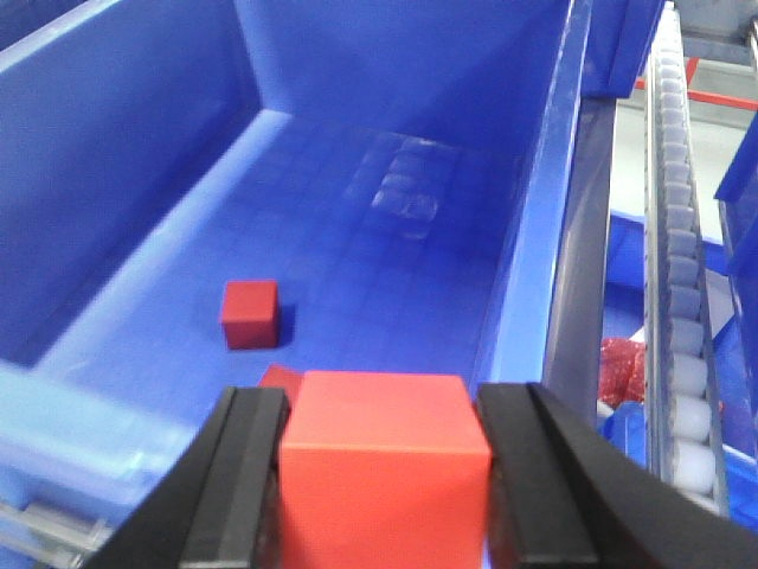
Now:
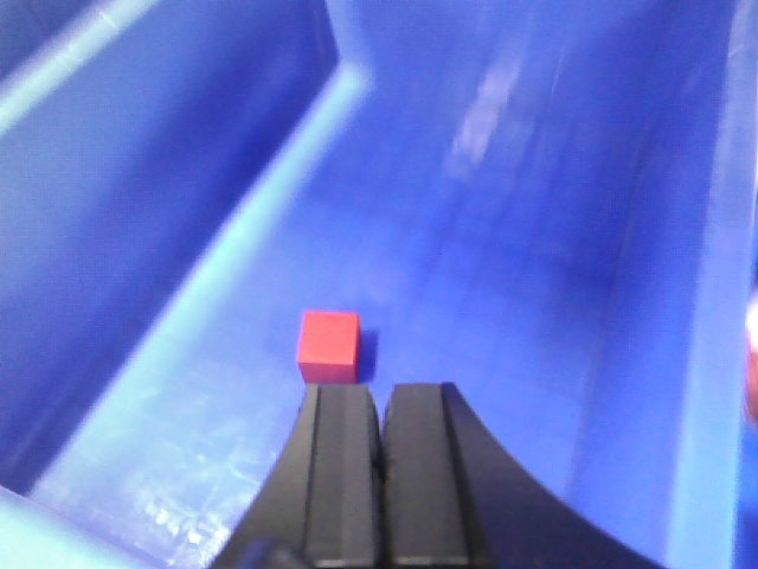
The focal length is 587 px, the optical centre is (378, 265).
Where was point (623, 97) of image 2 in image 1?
[500, 116]
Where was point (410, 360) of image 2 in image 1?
[325, 326]
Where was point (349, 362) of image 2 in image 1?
[269, 318]
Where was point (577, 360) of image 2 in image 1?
[470, 318]
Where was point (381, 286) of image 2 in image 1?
[299, 270]
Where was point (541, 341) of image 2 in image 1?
[440, 305]
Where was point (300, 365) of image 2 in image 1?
[223, 325]
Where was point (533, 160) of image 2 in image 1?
[431, 171]
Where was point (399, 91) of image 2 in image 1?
[314, 122]
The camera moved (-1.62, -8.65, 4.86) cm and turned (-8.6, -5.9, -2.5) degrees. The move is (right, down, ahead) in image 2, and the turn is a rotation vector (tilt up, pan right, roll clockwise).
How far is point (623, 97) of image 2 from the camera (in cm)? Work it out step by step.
Match in image 1: (500, 116)
Lens distortion: small
Corrected for the turn = (500, 116) rotated by (8.6, 5.9, 2.5) degrees = (582, 19)
Shift in y = 19 - 97 = -78 px
Pixels from centre = 19 - 265 = -246 px
Depth = (focal length × move down - pixels from centre × move ahead) / shift = (587 × (-8.65) - (-246) × 4.86) / (-78) = (-5077.55 - (-1195.56)) / (-78) = -3881.99 / (-78) = 49.8 cm
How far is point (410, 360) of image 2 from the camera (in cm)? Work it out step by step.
Match in image 1: (325, 326)
Lens distortion: small
Corrected for the turn = (325, 326) rotated by (8.6, 5.9, 2.5) degrees = (385, 237)
Shift in y = 237 - 360 = -123 px
Pixels from centre = 237 - 265 = -28 px
Depth = (focal length × move down - pixels from centre × move ahead) / shift = (587 × (-8.65) - (-28) × 4.86) / (-123) = (-5077.55 - (-136.08)) / (-123) = -4941.47 / (-123) = 40.2 cm
